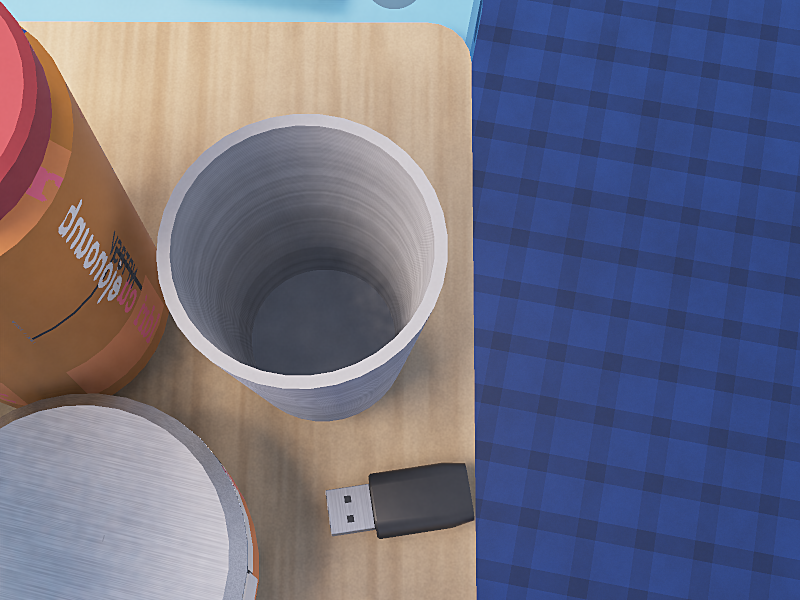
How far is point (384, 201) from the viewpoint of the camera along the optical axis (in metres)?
0.33

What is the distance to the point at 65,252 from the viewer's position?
28.5 centimetres

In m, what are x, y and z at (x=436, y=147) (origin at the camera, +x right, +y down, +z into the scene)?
(0.011, -0.045, 0.398)

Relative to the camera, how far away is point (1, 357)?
314 millimetres

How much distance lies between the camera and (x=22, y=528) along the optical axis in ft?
1.09

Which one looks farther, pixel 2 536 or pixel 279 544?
pixel 279 544

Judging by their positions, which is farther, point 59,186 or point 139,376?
point 139,376

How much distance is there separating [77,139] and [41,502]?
10.4cm

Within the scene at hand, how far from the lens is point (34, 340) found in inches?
12.16

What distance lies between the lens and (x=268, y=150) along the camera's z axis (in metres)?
0.32

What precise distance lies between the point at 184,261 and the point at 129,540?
0.234ft

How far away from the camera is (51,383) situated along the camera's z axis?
34.1 cm

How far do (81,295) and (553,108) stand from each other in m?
0.85

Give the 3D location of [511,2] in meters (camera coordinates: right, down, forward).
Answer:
(0.095, -0.254, 1.149)

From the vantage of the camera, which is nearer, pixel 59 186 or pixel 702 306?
pixel 59 186

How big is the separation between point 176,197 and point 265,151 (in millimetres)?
26

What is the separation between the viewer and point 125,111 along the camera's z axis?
0.40m
